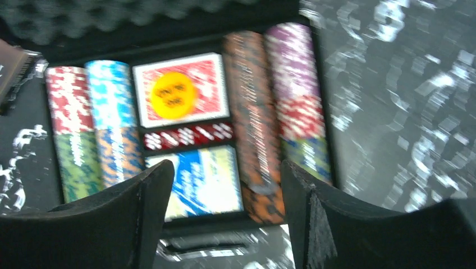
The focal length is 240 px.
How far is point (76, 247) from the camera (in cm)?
6.1
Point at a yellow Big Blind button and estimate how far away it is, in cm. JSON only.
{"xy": [174, 93], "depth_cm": 24.4}
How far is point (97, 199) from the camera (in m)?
0.085
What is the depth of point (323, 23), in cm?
26.5
